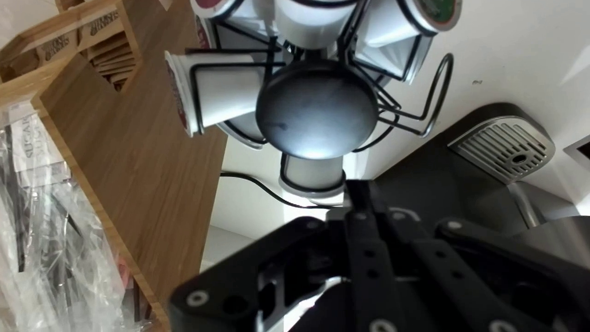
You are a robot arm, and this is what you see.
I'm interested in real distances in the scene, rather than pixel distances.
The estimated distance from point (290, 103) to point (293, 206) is 663 mm.
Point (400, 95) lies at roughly 589 mm from the camera.
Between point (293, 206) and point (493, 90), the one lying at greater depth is point (293, 206).
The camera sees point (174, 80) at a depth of 180 mm.
